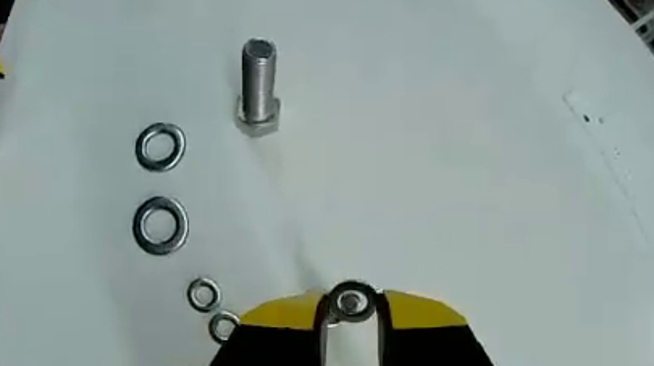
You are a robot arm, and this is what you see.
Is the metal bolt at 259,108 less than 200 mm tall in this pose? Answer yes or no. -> Yes.
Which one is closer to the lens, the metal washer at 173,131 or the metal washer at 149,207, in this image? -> The metal washer at 149,207.
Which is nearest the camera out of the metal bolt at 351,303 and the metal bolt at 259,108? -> The metal bolt at 351,303.
